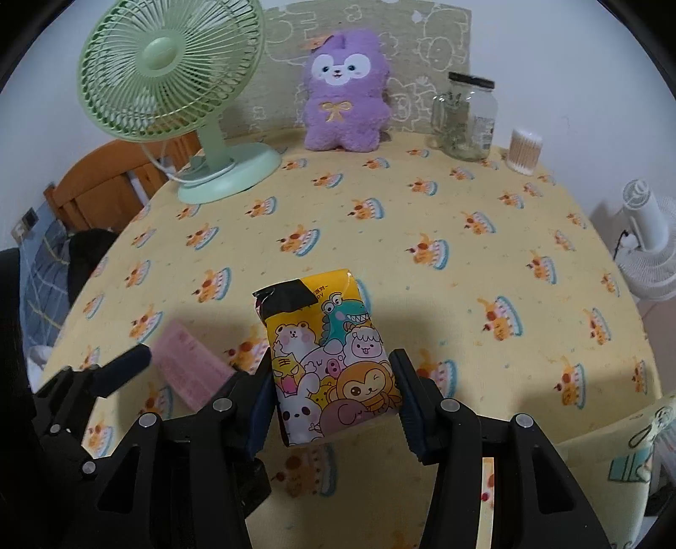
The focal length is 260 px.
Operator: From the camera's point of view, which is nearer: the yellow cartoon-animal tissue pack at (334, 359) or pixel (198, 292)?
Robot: the yellow cartoon-animal tissue pack at (334, 359)
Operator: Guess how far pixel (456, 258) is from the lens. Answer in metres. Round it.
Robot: 0.20 metres
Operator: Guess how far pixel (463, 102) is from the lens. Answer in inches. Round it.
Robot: 10 inches
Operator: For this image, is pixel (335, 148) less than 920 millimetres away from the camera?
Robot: yes
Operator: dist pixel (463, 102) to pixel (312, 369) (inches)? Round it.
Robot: 15 inches
